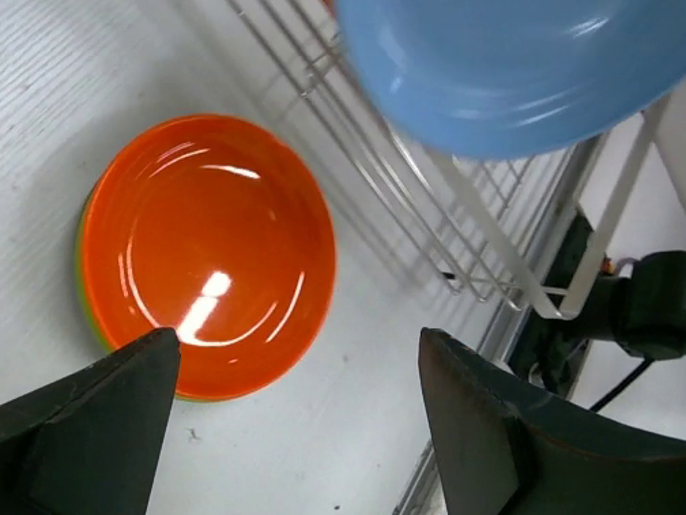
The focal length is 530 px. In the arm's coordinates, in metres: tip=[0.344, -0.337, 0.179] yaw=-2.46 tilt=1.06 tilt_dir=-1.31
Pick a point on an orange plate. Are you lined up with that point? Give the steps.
Orange plate: at (207, 240)
Spot straight below the gripper: (134, 321)
Error right in the image ~ 0.043 m
Error up in the image ~ 0.044 m
Image right, in the arm's axes = (cos(yaw), sin(yaw)) = (cos(-2.46), sin(-2.46)) = (-0.777, -0.630)
Image up, in the arm's axes = (-sin(yaw), cos(yaw)) = (0.630, -0.777)
Move = error right * image right + error up * image up = 0.043 * (-0.777, -0.630) + 0.044 * (0.630, -0.777) = (-0.006, -0.061) m
Goal = tip + move = (0.344, -0.337) + (-0.006, -0.061) = (0.338, -0.398) m
Distance to move = sqrt((-0.006)**2 + (-0.061)**2) = 0.061 m
Lined up (within 0.02 m)? 0.061 >= 0.02, so no
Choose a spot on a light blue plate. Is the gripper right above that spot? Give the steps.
Light blue plate: at (500, 52)
Spot straight below the gripper: (134, 321)
Error right in the image ~ 0.116 m
Error up in the image ~ 0.117 m
Image right, in the arm's axes = (cos(yaw), sin(yaw)) = (cos(-2.46), sin(-2.46)) = (-0.777, -0.630)
Image up, in the arm's axes = (-sin(yaw), cos(yaw)) = (0.630, -0.777)
Move = error right * image right + error up * image up = 0.116 * (-0.777, -0.630) + 0.117 * (0.630, -0.777) = (-0.016, -0.164) m
Goal = tip + move = (0.344, -0.337) + (-0.016, -0.164) = (0.328, -0.501) m
Distance to move = sqrt((-0.016)**2 + (-0.164)**2) = 0.165 m
Lined up (within 0.02 m)? 0.165 >= 0.02, so no
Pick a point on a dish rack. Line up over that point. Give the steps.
Dish rack: at (434, 206)
Spot straight below the gripper: (134, 321)
Error right in the image ~ 0.250 m
Error up in the image ~ 0.084 m
Image right, in the arm's axes = (cos(yaw), sin(yaw)) = (cos(-2.46), sin(-2.46)) = (-0.777, -0.630)
Image up, in the arm's axes = (-sin(yaw), cos(yaw)) = (0.630, -0.777)
Move = error right * image right + error up * image up = 0.250 * (-0.777, -0.630) + 0.084 * (0.630, -0.777) = (-0.141, -0.223) m
Goal = tip + move = (0.344, -0.337) + (-0.141, -0.223) = (0.203, -0.560) m
Distance to move = sqrt((-0.141)**2 + (-0.223)**2) = 0.264 m
Lined up already (within 0.02 m)? 0.264 >= 0.02, so no
